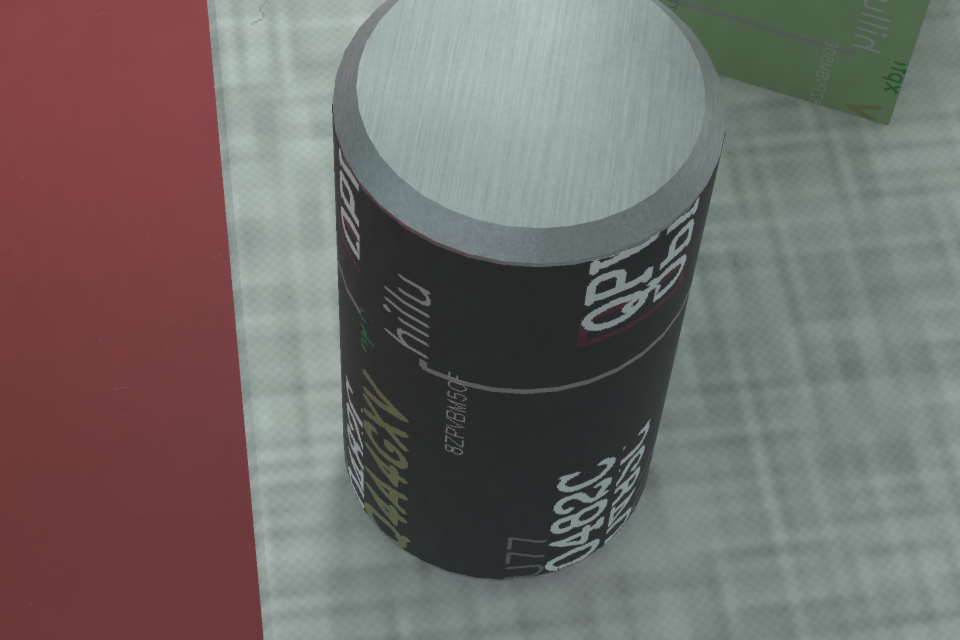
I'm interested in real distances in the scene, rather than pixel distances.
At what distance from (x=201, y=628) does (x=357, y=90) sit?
88.7 centimetres

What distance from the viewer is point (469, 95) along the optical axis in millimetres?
329

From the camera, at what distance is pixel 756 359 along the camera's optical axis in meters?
0.448

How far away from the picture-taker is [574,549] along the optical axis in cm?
40.7

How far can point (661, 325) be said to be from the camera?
0.352 meters

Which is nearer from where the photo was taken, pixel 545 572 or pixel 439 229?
pixel 439 229

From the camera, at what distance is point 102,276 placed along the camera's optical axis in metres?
1.311

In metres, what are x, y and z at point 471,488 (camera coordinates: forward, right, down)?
(0.379, -0.002, 0.032)

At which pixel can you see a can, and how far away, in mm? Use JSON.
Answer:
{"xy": [515, 267], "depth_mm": 317}

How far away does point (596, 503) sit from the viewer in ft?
1.294

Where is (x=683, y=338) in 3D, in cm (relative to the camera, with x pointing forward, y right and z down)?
(45.1, 4.6, 0.4)

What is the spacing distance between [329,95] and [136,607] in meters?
0.750

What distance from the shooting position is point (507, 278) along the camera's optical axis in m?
0.320

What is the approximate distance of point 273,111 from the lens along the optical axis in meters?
0.482

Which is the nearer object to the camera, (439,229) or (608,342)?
(439,229)

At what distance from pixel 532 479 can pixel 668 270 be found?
0.059 meters

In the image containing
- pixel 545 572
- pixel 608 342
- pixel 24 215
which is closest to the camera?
pixel 608 342

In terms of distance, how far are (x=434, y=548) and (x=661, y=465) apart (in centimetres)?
5.8
